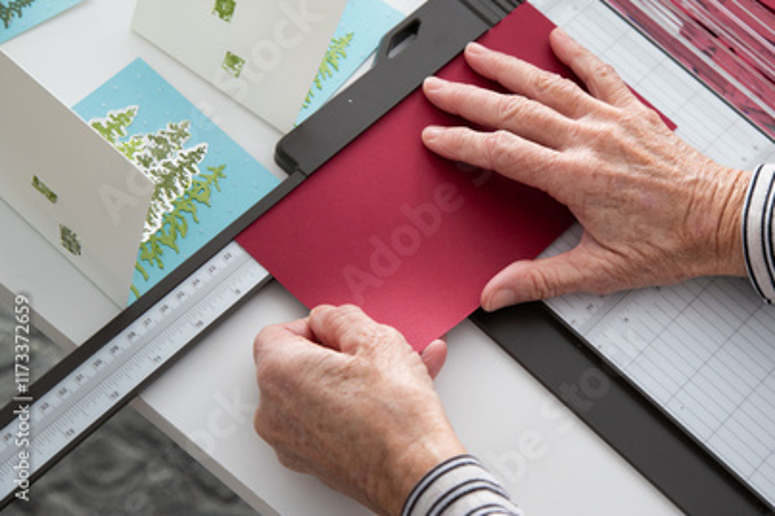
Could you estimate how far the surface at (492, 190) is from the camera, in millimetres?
730 millimeters.
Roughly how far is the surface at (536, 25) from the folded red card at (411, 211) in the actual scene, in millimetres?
138 millimeters.
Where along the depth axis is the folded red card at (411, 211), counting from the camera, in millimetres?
715 millimeters.
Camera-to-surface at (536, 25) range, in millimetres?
777 millimeters.
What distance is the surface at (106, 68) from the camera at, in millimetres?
741 millimeters.
